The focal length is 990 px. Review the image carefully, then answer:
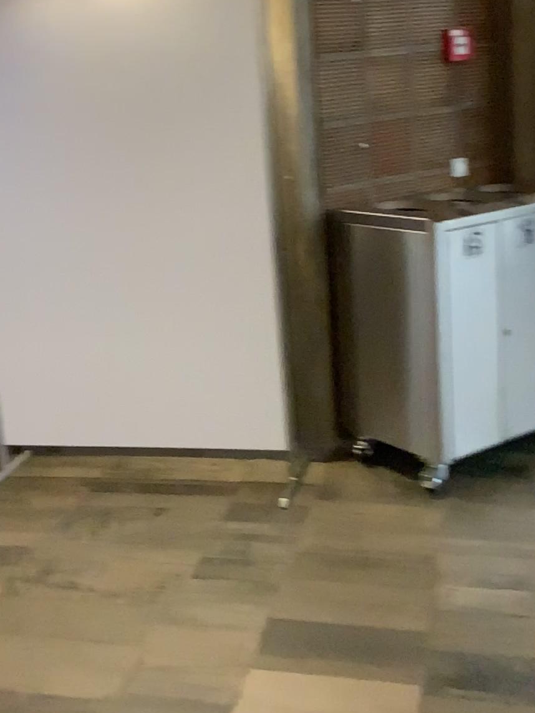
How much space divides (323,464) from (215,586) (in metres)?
1.00

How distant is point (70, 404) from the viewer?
3.97 meters

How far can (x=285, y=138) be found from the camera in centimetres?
367

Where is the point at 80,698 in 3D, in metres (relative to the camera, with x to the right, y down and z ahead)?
(-0.48, 0.87, 2.60)

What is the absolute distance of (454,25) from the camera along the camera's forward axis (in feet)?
13.4

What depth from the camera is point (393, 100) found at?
395cm

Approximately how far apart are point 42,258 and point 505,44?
7.15 ft

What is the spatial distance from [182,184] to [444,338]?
109cm

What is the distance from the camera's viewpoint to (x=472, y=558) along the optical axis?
3193mm

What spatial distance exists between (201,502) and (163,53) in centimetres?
164

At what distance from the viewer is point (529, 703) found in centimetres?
250

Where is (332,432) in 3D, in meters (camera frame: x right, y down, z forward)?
(0.26, 0.31, 4.09)

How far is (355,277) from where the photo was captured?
387cm

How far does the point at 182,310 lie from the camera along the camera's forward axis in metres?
3.73

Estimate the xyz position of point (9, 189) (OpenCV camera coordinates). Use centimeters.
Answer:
(-99, -64, 374)

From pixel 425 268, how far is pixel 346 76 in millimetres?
908

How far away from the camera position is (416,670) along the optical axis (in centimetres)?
265

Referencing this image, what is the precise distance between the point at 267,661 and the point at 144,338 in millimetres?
1472
